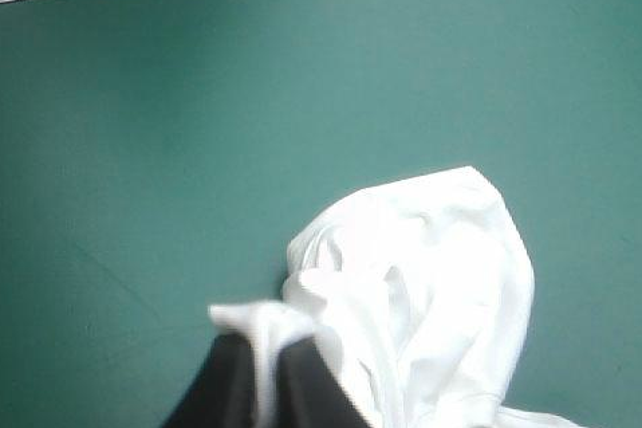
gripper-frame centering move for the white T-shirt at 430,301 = 11 cm right, then 14 cm down
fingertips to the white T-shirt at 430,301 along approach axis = 28 cm
